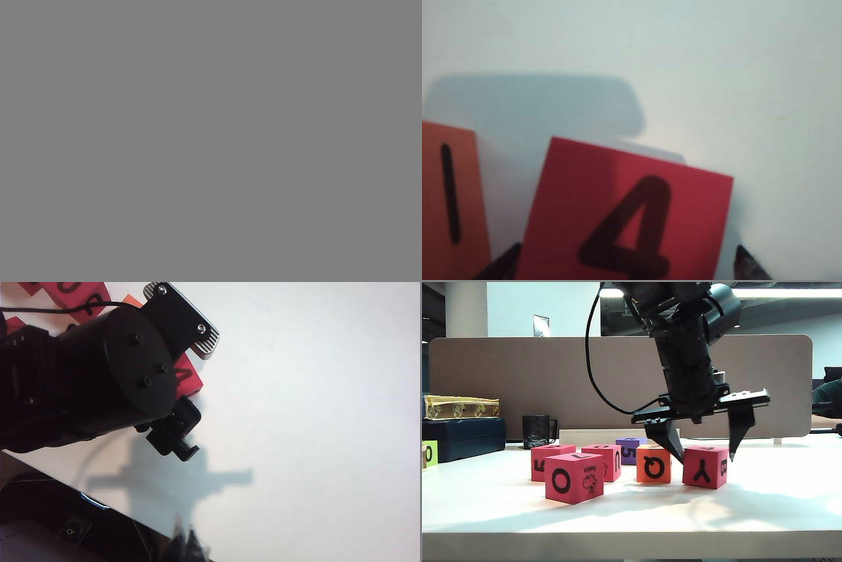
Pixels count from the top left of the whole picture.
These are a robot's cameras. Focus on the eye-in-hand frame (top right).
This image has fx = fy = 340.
jaws-to-orange cube at (446, 195) translation ... 0.057 m left; 0.008 m up; 0.015 m forward.
